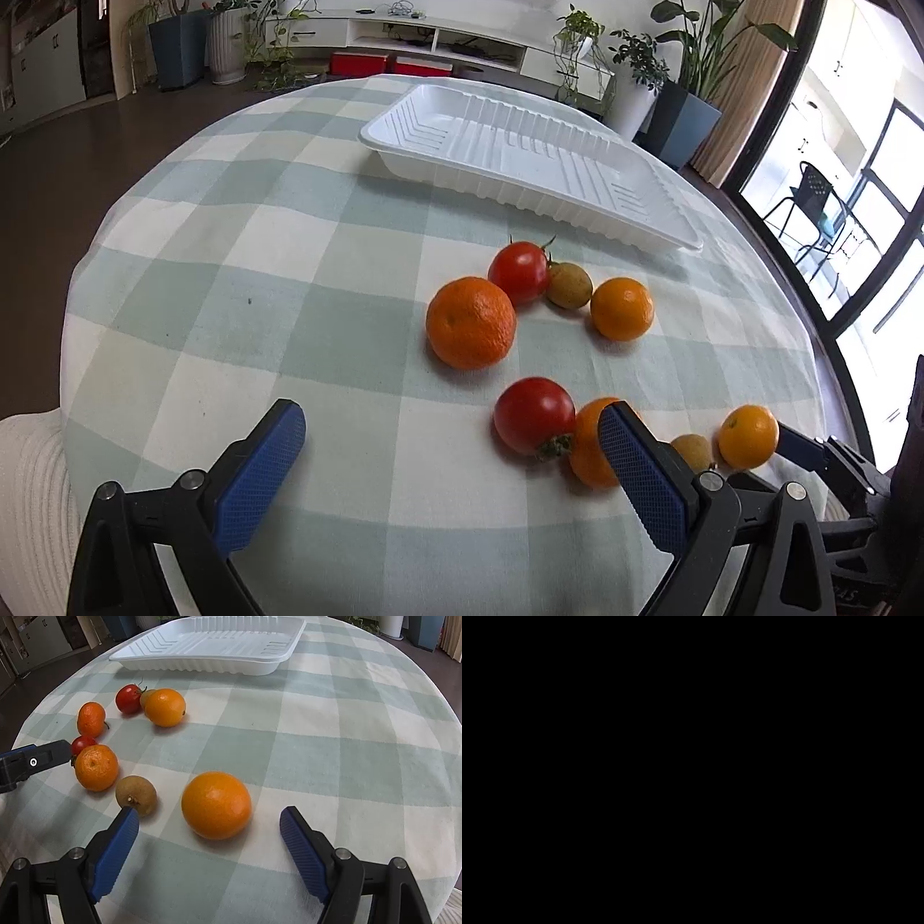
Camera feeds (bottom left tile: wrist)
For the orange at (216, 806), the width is 0.036 metres.
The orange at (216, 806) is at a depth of 0.105 metres.
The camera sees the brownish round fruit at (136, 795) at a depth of 0.132 metres.
